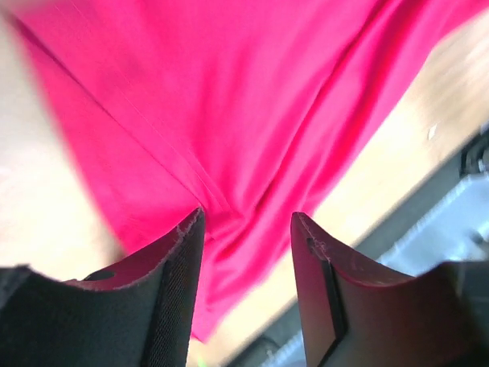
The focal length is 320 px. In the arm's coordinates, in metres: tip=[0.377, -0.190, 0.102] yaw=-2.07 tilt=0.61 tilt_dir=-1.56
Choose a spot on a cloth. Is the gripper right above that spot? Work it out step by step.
Cloth: pixel (229, 97)
Spot straight below the gripper: (179, 138)
Gap right in the image: about 0.038 m
Gap up in the image: about 0.022 m
Image right, in the arm's axes = (cos(yaw), sin(yaw)) = (cos(-2.07), sin(-2.07)) = (-0.479, -0.878)
Image up, in the arm's axes = (-sin(yaw), cos(yaw)) = (0.878, -0.479)
Move = gap right * image right + gap up * image up = 0.038 * (-0.479, -0.878) + 0.022 * (0.878, -0.479) = (0.001, -0.044) m
Target = tip + move = (0.377, -0.190) + (0.001, -0.044) = (0.378, -0.234) m
Distance to move = sqrt(0.001^2 + (-0.044)^2) = 0.044 m
Lined up (within 0.02 m)? 0.044 >= 0.02, so no
